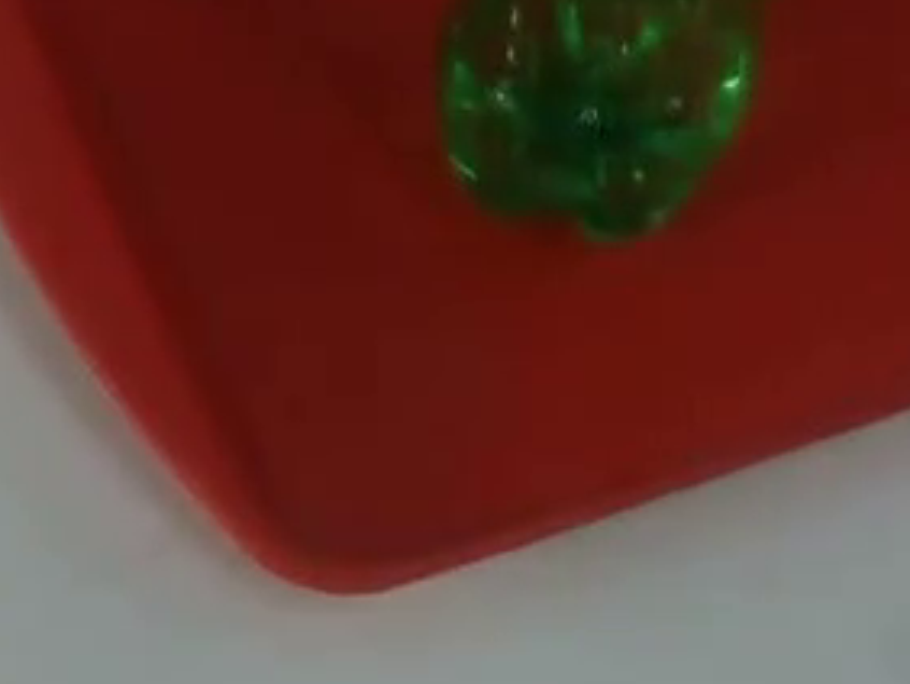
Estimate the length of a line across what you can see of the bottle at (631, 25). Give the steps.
Actual span ≈ 5.8 cm
Endpoints: (455, 9), (757, 38)
Span in pixels = √((757 - 455)² + (38 - 9)²) = 303 px
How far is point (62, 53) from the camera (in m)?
0.41
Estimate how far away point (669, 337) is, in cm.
40.8
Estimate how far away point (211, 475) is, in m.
0.38
